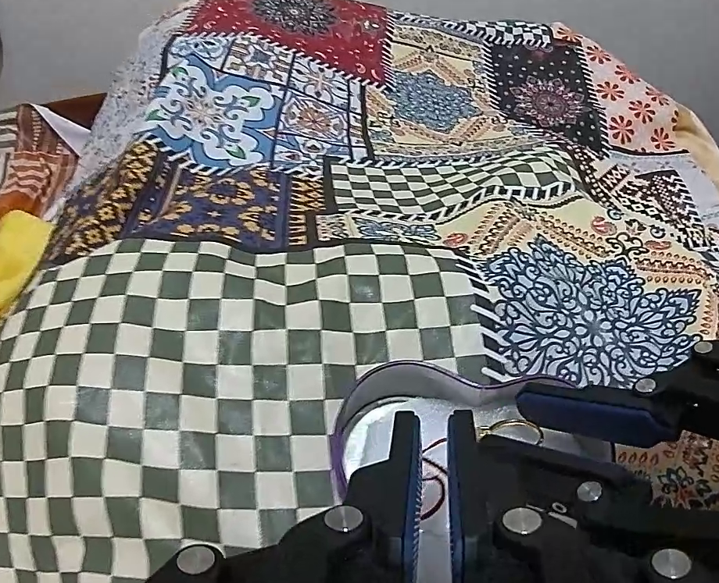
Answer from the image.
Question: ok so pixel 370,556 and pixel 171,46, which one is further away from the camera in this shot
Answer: pixel 171,46

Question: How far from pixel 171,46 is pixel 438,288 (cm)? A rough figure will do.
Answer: ~38 centimeters

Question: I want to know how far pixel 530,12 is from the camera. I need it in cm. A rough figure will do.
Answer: ~118 centimeters

